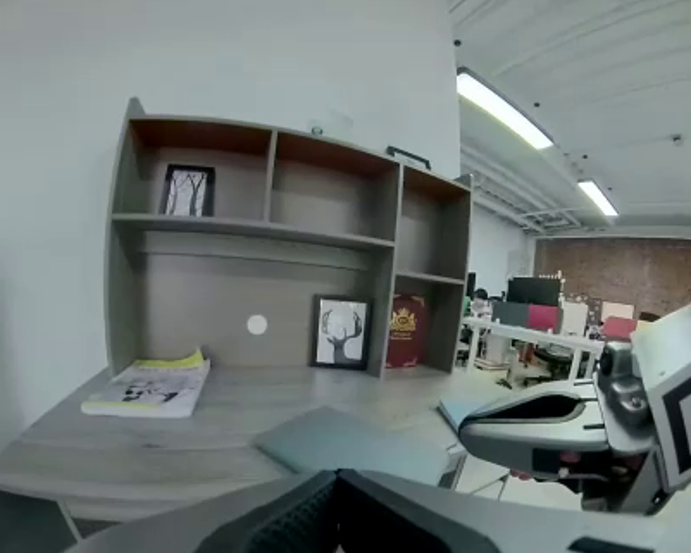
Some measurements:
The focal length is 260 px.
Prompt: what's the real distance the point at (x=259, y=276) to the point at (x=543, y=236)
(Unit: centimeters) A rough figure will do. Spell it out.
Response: Five hundred eighty-nine centimetres

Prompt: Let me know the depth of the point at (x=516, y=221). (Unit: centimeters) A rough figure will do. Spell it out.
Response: Four hundred sixty-three centimetres

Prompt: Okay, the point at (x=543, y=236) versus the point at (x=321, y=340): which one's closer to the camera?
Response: The point at (x=321, y=340)

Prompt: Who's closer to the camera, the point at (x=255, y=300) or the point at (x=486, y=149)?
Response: The point at (x=255, y=300)

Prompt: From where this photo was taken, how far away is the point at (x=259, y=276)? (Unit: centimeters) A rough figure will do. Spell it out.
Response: Sixty-four centimetres

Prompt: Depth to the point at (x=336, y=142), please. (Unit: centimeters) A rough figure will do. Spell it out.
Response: Fifty-nine centimetres

